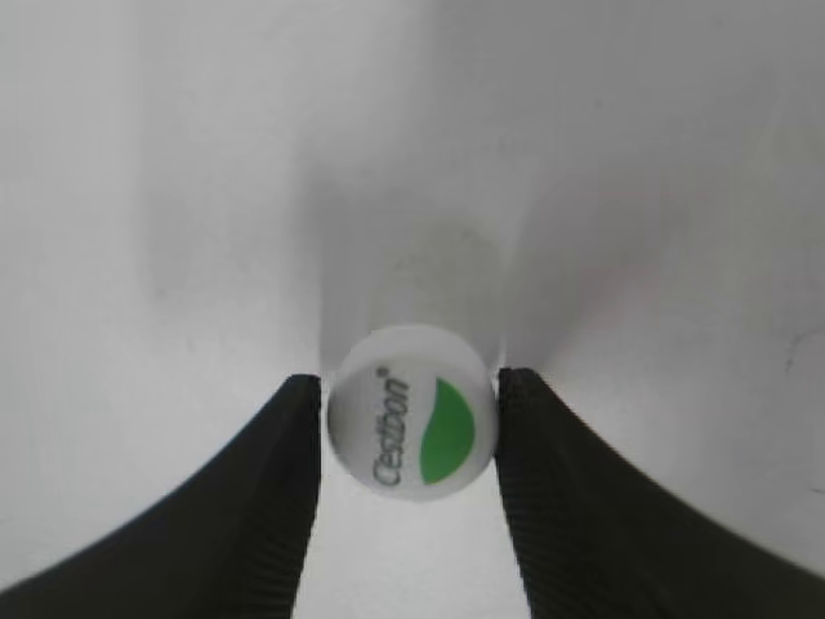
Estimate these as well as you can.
How long is a straight line from the fingertips to the small white green-leafed cap near <410, 430>, in centimetres? Digits only.

1.3

